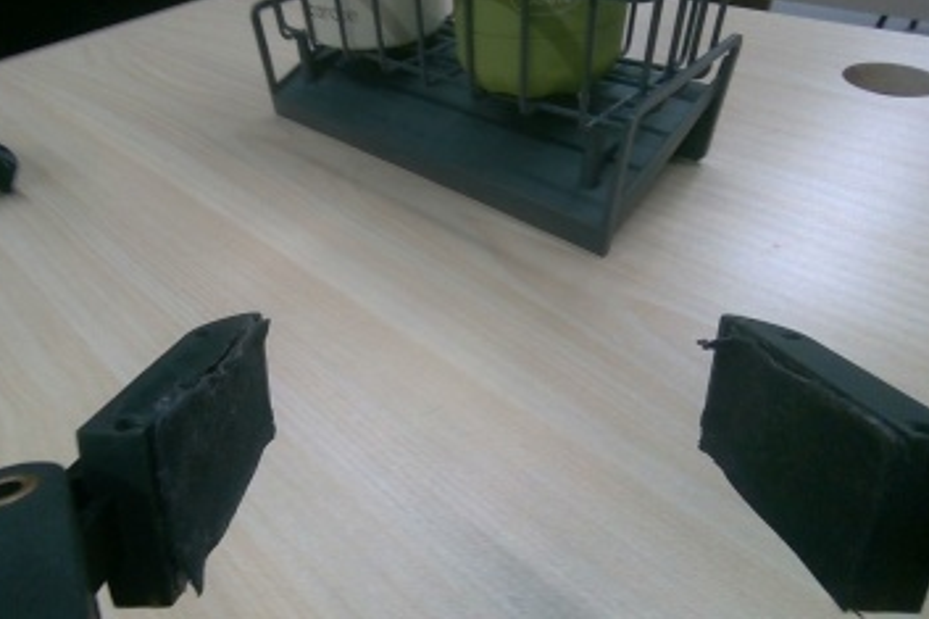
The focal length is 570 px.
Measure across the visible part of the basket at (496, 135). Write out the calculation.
Real size ≈ 23.1 cm
Opposite edges: (288, 121), (717, 121)
Size in pixels = 717 − 288 = 429 px
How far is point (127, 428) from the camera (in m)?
0.063
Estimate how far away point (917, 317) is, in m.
0.198
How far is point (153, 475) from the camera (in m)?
0.063
